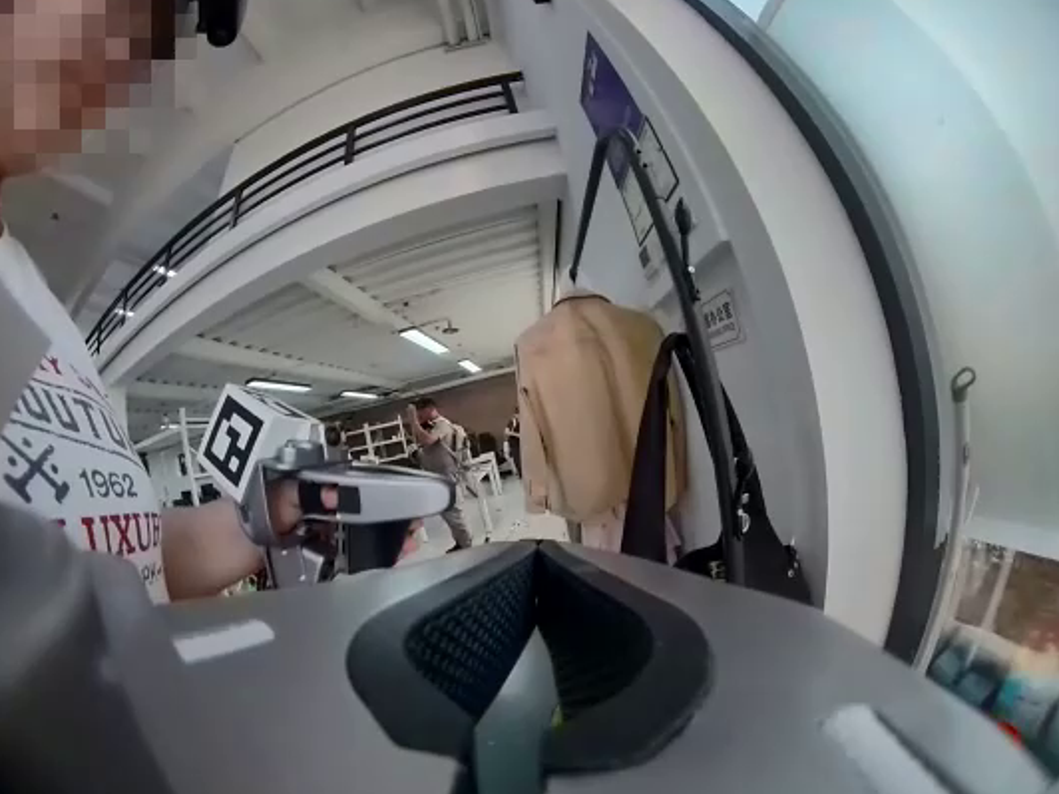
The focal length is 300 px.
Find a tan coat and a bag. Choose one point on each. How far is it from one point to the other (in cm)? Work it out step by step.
Tan coat: at (584, 363), depth ≈ 96.1 cm
Bag: at (775, 572), depth ≈ 37.4 cm
Gap across the image ≈ 46.0 cm
Depth gap = 96.1 − 37.4 = 58.7 cm
Distance = √(gap across the image² + depth gap²) = √(46.0² + 58.7²) = 74.6 cm
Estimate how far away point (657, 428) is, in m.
0.364
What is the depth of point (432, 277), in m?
2.879
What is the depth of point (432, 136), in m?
1.435
